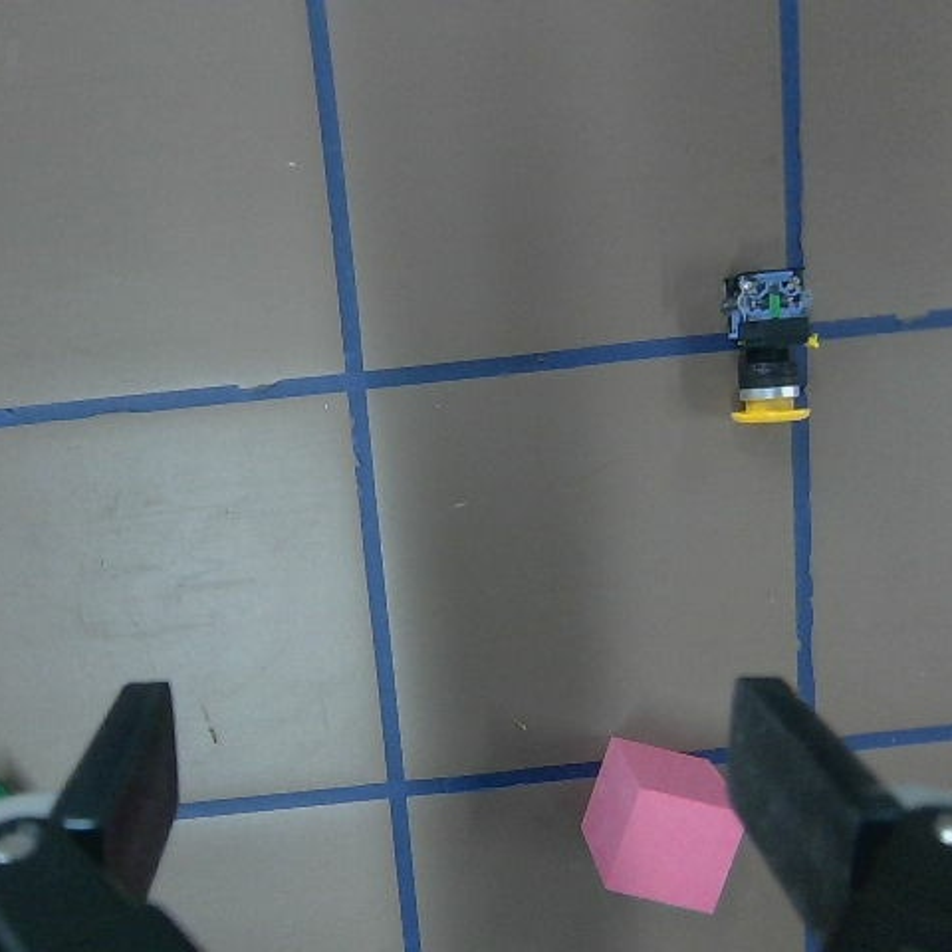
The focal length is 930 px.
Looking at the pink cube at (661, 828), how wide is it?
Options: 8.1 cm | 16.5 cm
8.1 cm
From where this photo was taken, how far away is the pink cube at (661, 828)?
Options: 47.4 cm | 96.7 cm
47.4 cm
